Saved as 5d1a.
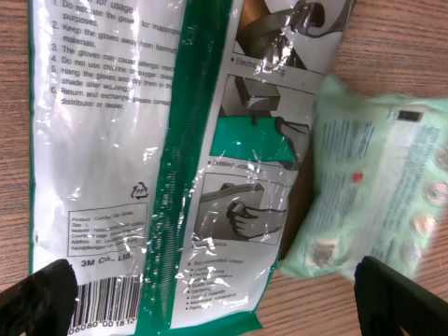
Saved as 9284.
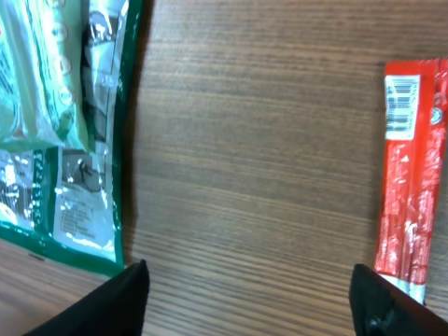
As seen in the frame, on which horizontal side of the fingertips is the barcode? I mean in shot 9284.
right
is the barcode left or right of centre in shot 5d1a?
left
